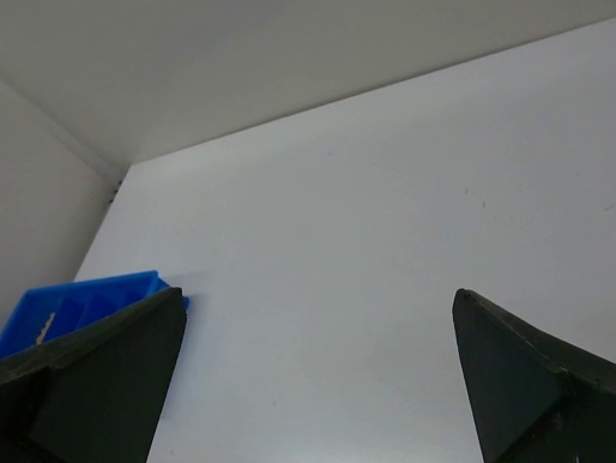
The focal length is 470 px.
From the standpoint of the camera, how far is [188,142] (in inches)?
43.24

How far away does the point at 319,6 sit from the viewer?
2.570ft

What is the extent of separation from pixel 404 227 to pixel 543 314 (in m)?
0.226

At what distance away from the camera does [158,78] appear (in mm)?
956

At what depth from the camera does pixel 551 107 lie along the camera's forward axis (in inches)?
26.06

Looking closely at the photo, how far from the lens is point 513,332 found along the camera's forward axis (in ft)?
0.329

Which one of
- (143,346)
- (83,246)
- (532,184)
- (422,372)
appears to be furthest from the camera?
(83,246)

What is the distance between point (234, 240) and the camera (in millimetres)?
825

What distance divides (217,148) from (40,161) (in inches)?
15.28

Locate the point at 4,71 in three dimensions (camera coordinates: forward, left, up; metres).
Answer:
(1.003, 0.625, 0.329)

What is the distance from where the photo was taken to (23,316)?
0.876 meters

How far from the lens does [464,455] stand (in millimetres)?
459

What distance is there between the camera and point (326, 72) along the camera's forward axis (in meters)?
0.888

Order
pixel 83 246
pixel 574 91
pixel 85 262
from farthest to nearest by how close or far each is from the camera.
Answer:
pixel 83 246
pixel 85 262
pixel 574 91

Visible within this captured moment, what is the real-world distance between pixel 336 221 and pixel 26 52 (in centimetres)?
71.5

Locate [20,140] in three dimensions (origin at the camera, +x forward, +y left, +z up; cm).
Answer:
(102.5, 60.6, 19.1)

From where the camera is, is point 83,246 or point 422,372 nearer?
point 422,372

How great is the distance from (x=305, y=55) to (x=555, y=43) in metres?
0.424

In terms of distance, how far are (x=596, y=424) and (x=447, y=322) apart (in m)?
0.508

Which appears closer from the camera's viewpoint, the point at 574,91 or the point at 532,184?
the point at 532,184

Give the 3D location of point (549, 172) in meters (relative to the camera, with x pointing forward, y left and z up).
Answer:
(0.601, -0.318, 0.078)

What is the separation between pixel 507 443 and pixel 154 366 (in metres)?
0.090

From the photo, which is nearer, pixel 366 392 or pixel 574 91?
pixel 366 392
